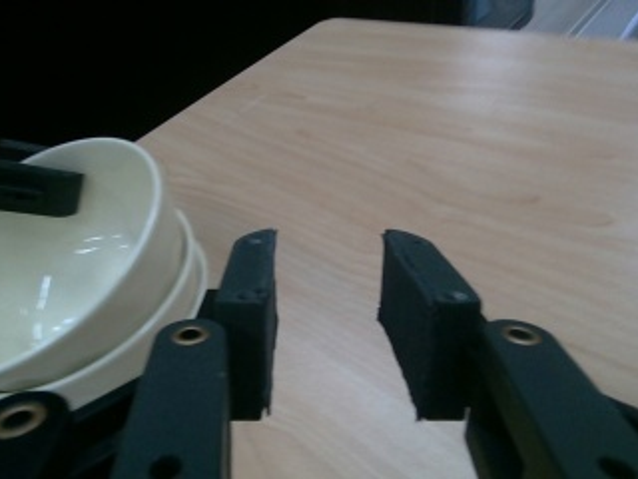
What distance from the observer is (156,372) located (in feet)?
0.199

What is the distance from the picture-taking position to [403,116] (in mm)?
391

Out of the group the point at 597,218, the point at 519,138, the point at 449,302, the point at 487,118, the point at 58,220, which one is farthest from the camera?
the point at 487,118

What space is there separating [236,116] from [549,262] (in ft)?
1.072

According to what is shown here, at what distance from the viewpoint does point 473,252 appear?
270mm

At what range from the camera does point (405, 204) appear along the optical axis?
12.22 inches

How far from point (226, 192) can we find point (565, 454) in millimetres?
334

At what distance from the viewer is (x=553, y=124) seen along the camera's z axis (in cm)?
34.4

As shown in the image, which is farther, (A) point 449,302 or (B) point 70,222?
(B) point 70,222

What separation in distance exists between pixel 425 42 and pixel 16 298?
1.517 ft

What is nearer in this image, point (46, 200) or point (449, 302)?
point (449, 302)

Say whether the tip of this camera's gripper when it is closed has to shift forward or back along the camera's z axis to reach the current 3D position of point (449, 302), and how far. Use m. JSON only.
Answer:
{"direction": "back", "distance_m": 0.039}

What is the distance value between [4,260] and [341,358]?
18.3 centimetres

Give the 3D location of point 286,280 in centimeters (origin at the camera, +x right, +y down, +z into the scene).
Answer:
(-2.2, 2.6, 28.0)

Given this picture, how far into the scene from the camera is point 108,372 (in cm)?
17.3

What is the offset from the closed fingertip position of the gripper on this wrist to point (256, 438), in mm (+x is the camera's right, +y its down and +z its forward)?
(-33, 92, 100)

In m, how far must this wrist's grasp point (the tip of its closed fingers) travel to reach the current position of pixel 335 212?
0.207

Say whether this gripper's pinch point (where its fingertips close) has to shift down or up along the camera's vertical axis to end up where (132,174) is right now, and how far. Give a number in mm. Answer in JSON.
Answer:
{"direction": "up", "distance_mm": 39}

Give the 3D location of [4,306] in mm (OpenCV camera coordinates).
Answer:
(-159, 34, 209)

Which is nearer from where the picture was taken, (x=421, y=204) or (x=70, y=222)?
(x=70, y=222)

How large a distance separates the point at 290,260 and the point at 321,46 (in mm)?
353

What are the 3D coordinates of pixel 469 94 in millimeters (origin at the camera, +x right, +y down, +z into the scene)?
(135, -130, 397)

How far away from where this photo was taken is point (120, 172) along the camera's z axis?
214 mm

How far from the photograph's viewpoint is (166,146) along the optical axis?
0.435 m

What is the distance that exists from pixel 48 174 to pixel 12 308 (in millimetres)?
72

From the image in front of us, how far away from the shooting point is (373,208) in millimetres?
314

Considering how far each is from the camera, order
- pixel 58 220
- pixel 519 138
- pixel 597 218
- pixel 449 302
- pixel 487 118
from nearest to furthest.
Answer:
1. pixel 449 302
2. pixel 58 220
3. pixel 597 218
4. pixel 519 138
5. pixel 487 118
